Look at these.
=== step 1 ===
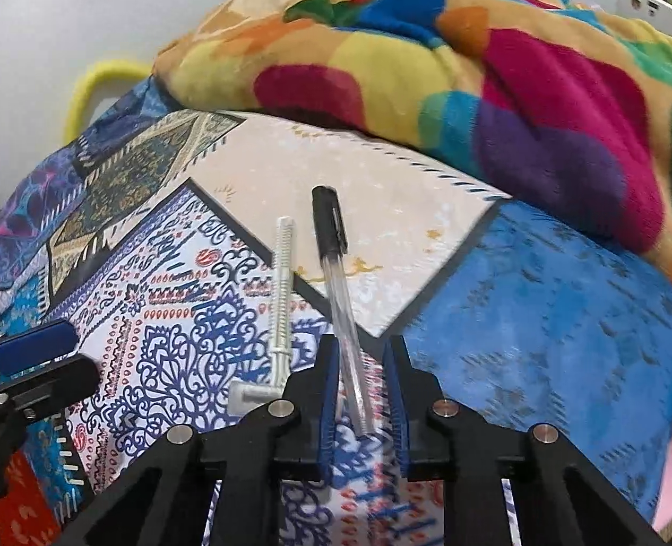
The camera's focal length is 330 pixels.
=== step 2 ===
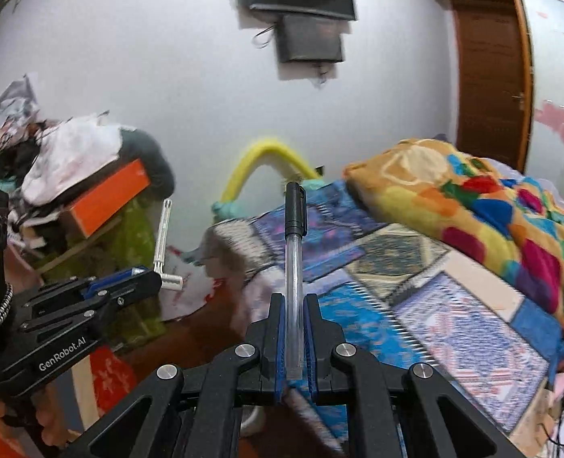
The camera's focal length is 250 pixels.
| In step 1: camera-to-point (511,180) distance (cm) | 18.9 |
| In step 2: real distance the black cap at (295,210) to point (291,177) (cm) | 132.9 |
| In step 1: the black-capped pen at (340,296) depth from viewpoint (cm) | 14.4 |
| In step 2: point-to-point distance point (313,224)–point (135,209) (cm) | 54.6 |
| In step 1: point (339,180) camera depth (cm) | 18.9 |
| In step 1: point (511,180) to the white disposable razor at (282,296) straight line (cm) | 16.4 |
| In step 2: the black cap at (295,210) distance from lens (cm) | 16.2 |
